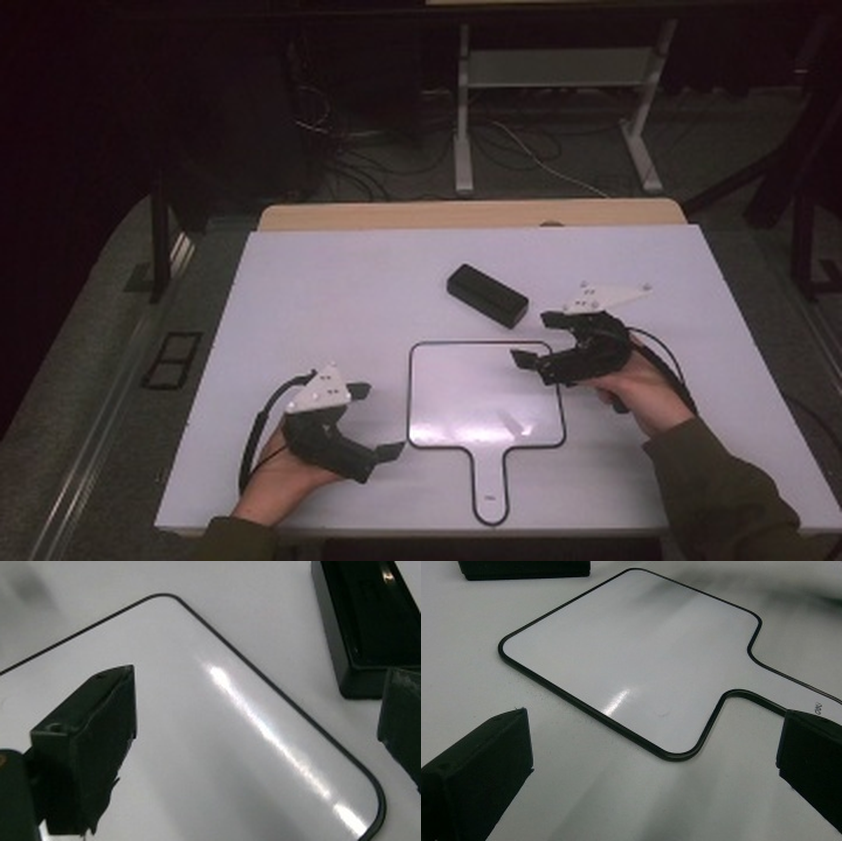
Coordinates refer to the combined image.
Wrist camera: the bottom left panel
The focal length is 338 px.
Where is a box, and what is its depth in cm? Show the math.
Position in the image: (372, 614)
Endpoints: (324, 628), (410, 594)
Size in pixels = √((410 - 324)² + (628 - 594)²) = 92 px
Physical size ≈ 5.3 cm
Distance = focal length × physical size / size in pixels = 338 × 5.3 / 92 = 19.5 cm
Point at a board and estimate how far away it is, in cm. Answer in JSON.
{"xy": [168, 707], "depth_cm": 19.2}
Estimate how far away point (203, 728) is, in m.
0.182
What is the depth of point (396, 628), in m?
0.186
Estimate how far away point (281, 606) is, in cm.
24.3
